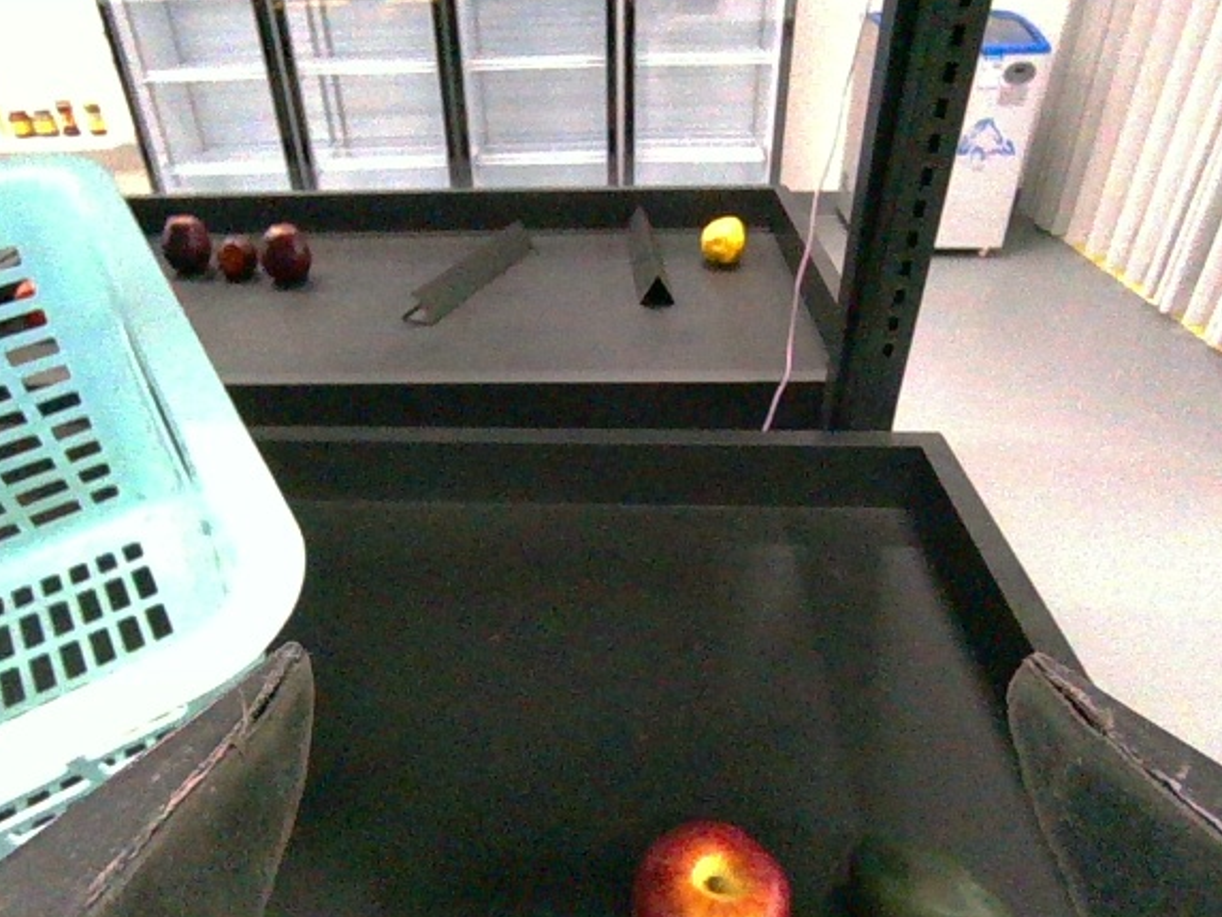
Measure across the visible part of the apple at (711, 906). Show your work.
Real span ≈ 7.9 cm
Edge pixels: (634, 906), (790, 906)
Span in pixels = 790 - 634 = 156 px
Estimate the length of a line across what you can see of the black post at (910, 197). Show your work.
Real span ≈ 6.9 cm
Edge pixels: (857, 190), (944, 203)
Span in pixels = √((944 - 857)² + (203 - 190)²) = 88 px
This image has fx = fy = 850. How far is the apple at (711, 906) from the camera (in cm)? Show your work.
Distance = focal length × real span / span in pixels = 850 × 7.9 / 156 = 43.0 cm
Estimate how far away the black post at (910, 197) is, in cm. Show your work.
Distance = focal length × real span / span in pixels = 850 × 6.9 / 88 = 66.6 cm
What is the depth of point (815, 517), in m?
0.79
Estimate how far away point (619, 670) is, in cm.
63.4
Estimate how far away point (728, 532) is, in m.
0.77
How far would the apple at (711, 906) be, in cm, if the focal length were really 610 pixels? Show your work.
Distance = focal length × real span / span in pixels = 610 × 7.9 / 156 = 30.9 cm
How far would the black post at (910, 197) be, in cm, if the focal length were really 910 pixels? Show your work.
Distance = focal length × real span / span in pixels = 910 × 6.9 / 88 = 71.4 cm
